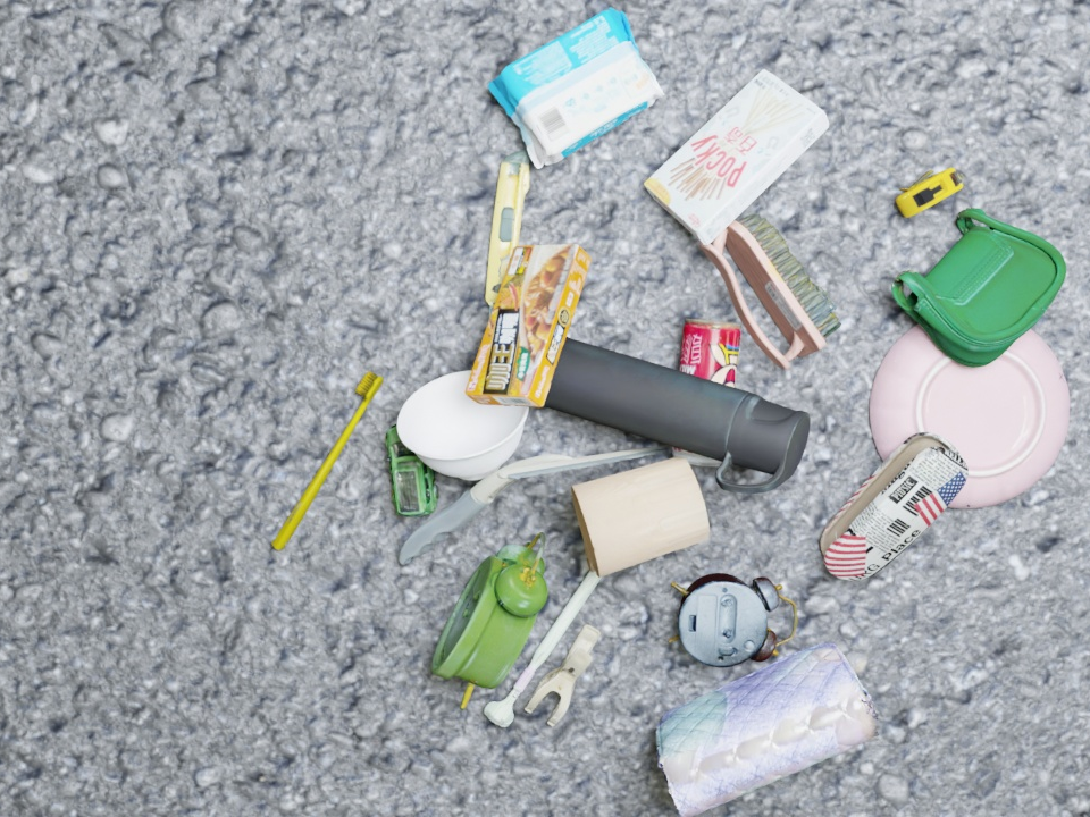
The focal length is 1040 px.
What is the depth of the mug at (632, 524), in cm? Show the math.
Endpoints: (581, 533), (703, 498)
Physical size ≈ 11.5 cm
Size in the image = √((703 − 581)² + (533 − 498)²) = 127 px
Distance = focal length × physical size / size in the image = 1040 × 11.5 / 127 = 94.2 cm
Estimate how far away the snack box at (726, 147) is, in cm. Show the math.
Endpoints: (675, 217), (799, 93)
Physical size ≈ 16.0 cm
Size in the image = √((799 − 675)² + (217 − 93)²) = 175 px
Distance = focal length × physical size / size in the image = 1040 × 16.0 / 175 = 95.1 cm
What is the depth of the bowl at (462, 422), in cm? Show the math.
Endpoints: (411, 395), (510, 458)
Physical size ≈ 10.7 cm
Size in the image = √((510 − 411)² + (458 − 395)²) = 117 px
Distance = focal length × physical size / size in the image = 1040 × 10.7 / 117 = 95.1 cm
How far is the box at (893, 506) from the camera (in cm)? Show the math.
Endpoints: (951, 447), (829, 574)
Physical size ≈ 16.0 cm
Size in the image = √((951 − 829)² + (574 − 447)²) = 176 px
Distance = focal length × physical size / size in the image = 1040 × 16.0 / 176 = 94.5 cm
